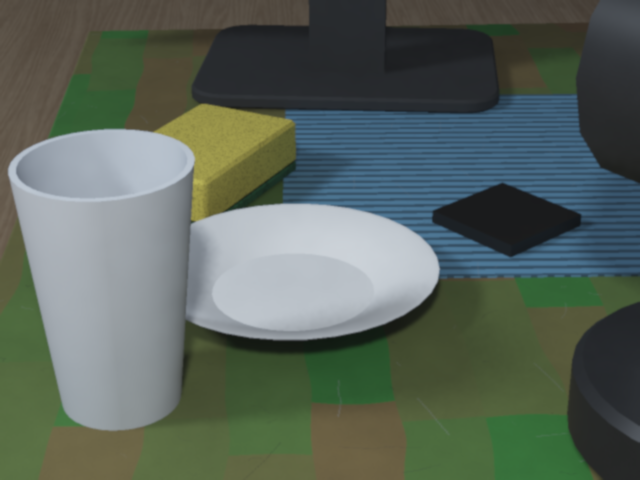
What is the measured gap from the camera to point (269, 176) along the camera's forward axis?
2.581 feet

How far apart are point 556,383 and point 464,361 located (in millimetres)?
45

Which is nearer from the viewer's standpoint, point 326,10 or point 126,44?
point 326,10

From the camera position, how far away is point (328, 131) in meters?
0.877

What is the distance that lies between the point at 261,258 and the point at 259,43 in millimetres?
356

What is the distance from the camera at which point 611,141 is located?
500 millimetres

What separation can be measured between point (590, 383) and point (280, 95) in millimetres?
432

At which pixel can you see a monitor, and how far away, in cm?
(349, 65), 95.2 cm

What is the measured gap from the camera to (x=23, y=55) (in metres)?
3.010

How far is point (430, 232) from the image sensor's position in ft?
2.419

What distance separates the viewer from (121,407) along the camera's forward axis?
56.0cm

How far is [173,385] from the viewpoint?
573mm

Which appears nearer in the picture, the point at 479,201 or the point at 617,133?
the point at 617,133

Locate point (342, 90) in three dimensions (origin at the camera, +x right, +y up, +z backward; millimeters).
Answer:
(16, 105, -920)

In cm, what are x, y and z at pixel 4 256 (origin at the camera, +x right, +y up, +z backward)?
(-17.3, -0.9, -71.6)

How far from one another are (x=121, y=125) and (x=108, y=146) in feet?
1.064

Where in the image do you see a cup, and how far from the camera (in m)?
(110, 268), 0.522 m

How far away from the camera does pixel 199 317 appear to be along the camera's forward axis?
2.033 feet

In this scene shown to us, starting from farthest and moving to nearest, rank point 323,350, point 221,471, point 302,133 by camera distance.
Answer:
point 302,133 > point 323,350 > point 221,471
